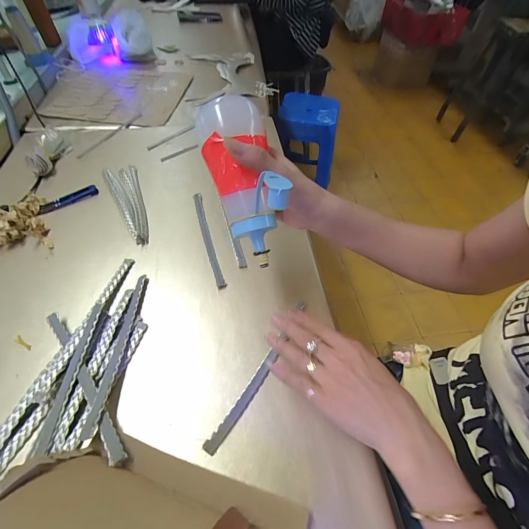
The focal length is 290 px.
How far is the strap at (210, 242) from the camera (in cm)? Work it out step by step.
Endpoints: (194, 194), (222, 289)
True size ≈ 15.0 cm
Apparent size = √((222 − 194)² + (289 − 194)²) = 99 px
Distance from the camera = focal length × true size / apparent size = 290 × 15.0 / 99 = 43.9 cm
